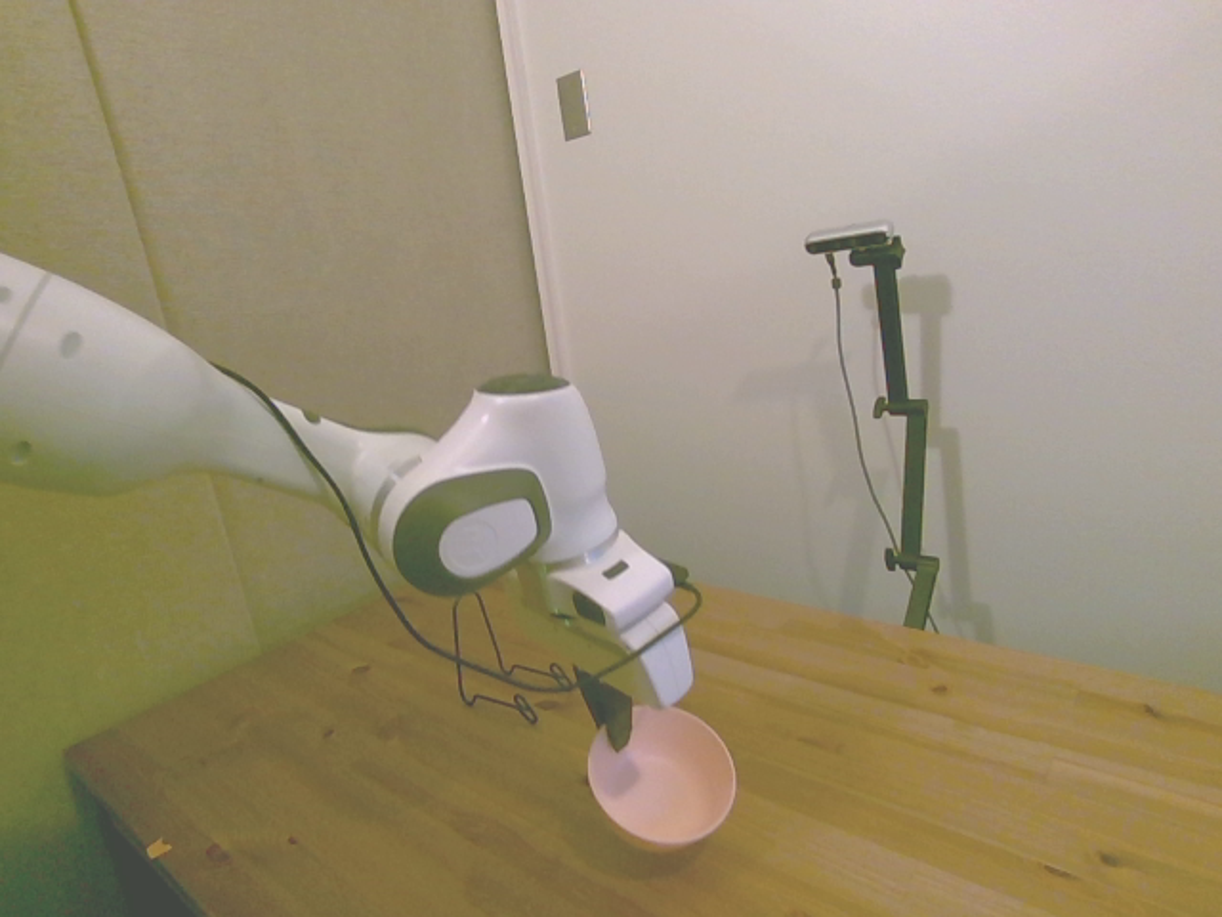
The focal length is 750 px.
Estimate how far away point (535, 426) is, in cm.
51.6
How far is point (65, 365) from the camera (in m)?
0.355
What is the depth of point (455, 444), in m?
0.502
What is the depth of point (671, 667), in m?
0.557
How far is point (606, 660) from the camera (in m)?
0.592
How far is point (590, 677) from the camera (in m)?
0.641
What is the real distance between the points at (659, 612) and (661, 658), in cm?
3.3
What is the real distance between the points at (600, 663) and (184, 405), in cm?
35.3
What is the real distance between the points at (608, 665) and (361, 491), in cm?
23.2
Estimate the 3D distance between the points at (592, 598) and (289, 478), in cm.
23.7
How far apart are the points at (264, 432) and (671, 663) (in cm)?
33.4
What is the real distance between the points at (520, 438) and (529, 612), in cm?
21.1
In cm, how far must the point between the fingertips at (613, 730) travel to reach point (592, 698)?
4.6
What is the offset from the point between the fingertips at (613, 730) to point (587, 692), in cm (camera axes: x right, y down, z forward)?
-2.4, -4.0, -1.7
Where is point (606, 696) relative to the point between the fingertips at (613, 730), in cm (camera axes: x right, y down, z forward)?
-0.7, -4.4, -4.1
